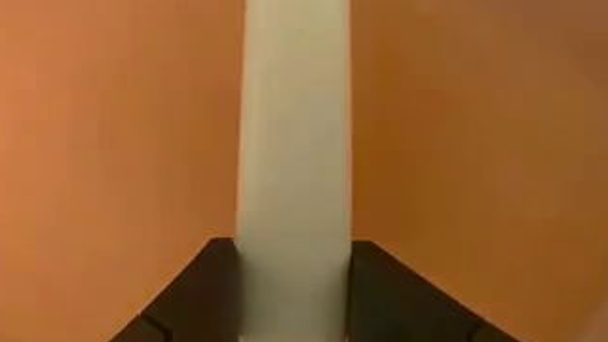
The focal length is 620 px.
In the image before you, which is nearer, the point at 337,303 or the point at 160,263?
the point at 337,303

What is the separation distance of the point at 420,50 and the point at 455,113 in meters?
0.013

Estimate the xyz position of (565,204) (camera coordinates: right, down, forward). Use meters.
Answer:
(0.047, 0.006, 0.117)

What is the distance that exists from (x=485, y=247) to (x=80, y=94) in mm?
83

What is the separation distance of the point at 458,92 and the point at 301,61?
0.033 meters

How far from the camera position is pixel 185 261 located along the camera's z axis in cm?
12.4

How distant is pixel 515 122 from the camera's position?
11.4 centimetres

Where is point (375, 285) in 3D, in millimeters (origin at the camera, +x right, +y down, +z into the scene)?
(10, 16, 89)

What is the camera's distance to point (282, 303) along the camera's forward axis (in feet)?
0.329

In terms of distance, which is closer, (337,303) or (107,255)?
(337,303)

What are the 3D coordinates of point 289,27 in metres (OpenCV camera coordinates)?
(-0.002, -0.022, 0.095)

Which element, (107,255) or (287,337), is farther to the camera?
(107,255)

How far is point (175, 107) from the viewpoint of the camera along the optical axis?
0.116 m

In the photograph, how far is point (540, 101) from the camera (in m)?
0.113

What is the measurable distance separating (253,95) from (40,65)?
0.049 meters

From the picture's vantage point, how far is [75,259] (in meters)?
0.125

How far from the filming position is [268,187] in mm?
98

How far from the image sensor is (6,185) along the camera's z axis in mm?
122

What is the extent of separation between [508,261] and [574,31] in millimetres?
43

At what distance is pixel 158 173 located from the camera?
12.0 cm

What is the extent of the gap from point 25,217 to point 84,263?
0.62 inches
